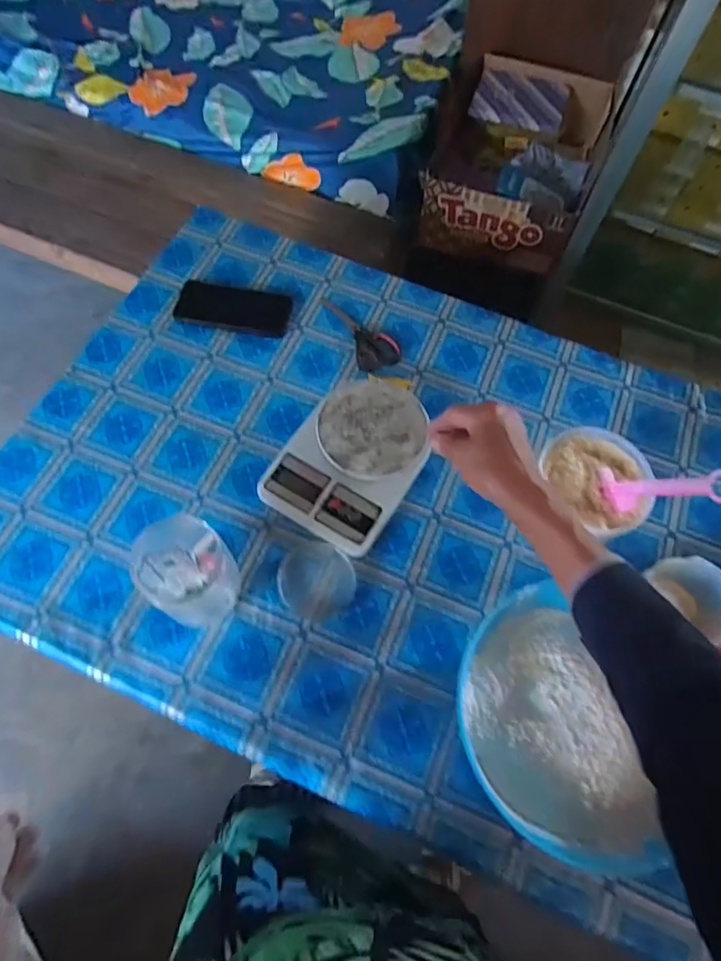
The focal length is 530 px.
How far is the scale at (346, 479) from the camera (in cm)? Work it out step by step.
Endpoints: (403, 384), (304, 530)
Physical size ≈ 22.8 cm
Size in the image = sqrt((403 - 304)^2 + (530 - 384)^2) = 176 px
Depth = focal length * physical size / size in the image = 530 * 22.8 / 176 = 68.7 cm
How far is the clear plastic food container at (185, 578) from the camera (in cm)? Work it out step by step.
Endpoints: (184, 514), (184, 626)
Physical size ≈ 12.2 cm
Size in the image = 626 - 514 = 112 px
Depth = focal length * physical size / size in the image = 530 * 12.2 / 112 = 57.7 cm
